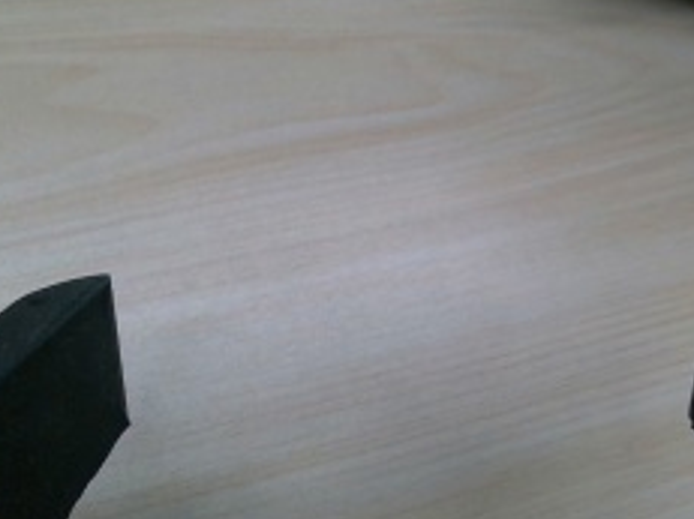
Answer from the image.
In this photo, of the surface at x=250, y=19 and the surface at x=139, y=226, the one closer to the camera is the surface at x=139, y=226.
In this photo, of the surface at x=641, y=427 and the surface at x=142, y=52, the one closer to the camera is the surface at x=641, y=427.
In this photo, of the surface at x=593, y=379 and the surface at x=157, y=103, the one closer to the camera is the surface at x=593, y=379.
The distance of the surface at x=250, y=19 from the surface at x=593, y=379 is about 14cm.
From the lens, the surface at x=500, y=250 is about 16cm away.
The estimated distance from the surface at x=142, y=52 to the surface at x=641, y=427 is 16cm.
